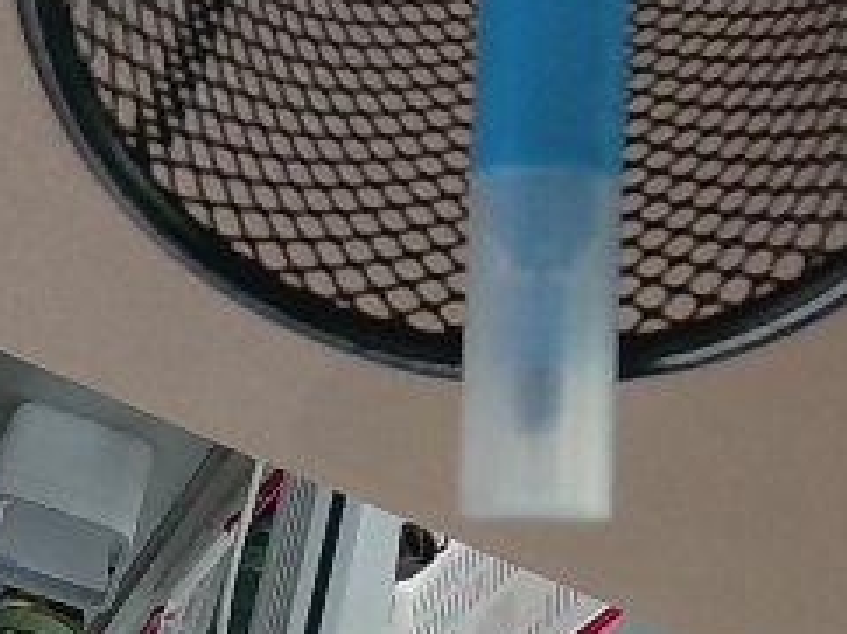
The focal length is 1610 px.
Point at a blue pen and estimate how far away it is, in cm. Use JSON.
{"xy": [533, 425], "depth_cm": 17.3}
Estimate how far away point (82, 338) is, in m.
0.344
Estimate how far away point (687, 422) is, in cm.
33.0
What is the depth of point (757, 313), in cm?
17.2
